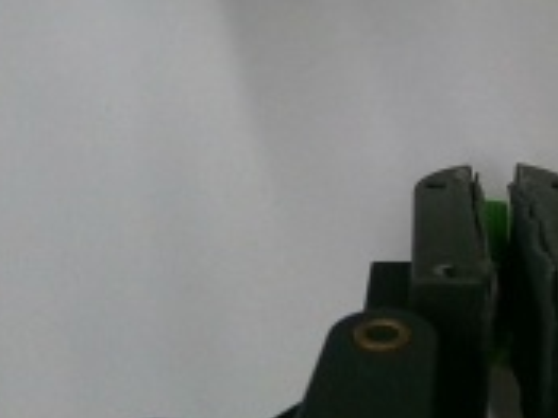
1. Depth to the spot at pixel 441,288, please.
6.9 centimeters
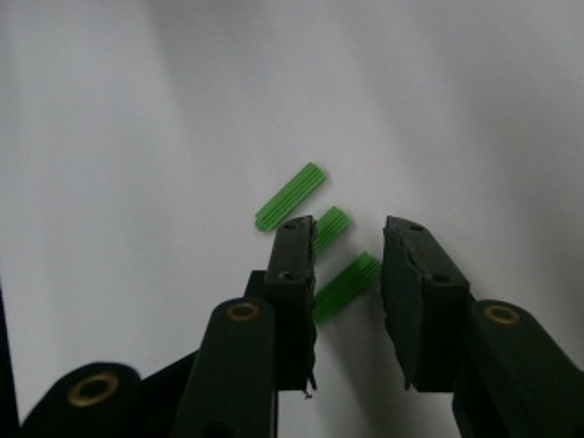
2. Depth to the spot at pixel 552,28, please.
12.1 centimeters
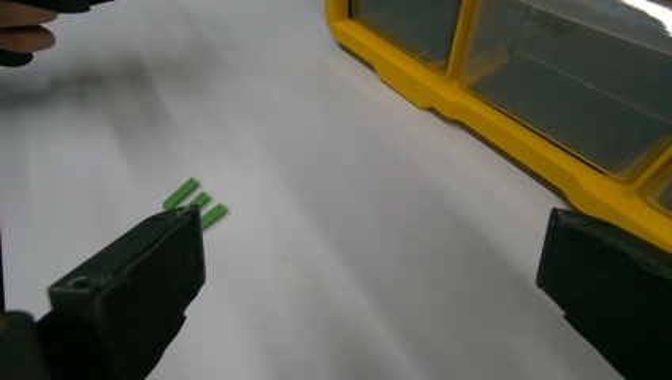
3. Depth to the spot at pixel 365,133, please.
24.4 centimeters
